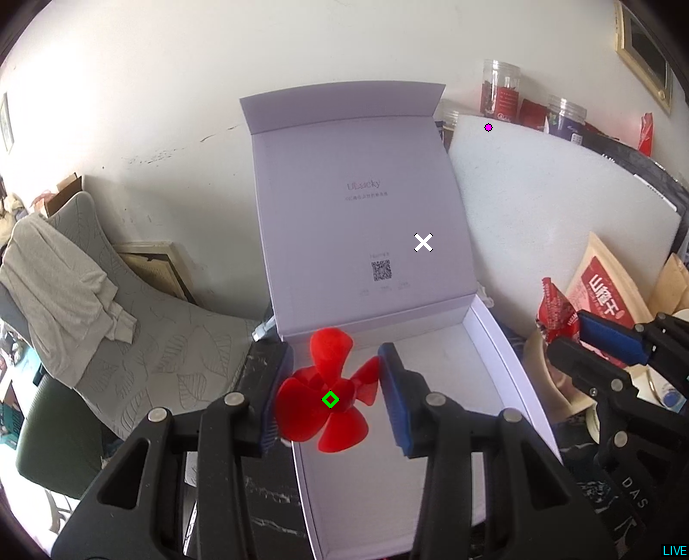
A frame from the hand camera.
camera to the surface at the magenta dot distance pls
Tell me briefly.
It's about 227 mm away.

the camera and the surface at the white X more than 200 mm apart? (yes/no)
Yes.

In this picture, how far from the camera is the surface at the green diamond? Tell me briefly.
Roughly 90 mm from the viewpoint.

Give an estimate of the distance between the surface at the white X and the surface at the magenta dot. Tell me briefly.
Best guess: 160 mm.

